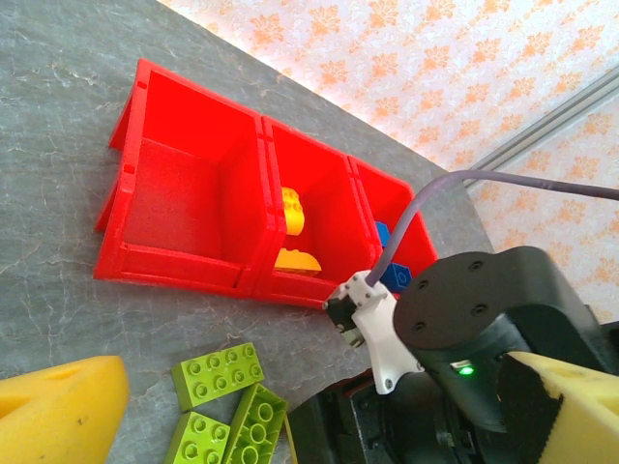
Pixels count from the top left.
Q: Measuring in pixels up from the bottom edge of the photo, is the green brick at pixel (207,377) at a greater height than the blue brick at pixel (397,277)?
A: No
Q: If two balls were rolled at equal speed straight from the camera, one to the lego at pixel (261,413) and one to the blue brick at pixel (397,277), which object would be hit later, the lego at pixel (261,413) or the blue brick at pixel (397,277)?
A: The blue brick
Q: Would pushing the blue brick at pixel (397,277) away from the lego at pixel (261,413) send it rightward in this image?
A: Yes
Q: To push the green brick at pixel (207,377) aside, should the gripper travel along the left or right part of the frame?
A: Left
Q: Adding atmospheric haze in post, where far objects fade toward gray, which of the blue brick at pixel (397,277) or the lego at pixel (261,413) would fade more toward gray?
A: The blue brick
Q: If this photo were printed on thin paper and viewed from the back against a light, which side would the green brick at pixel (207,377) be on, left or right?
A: Right
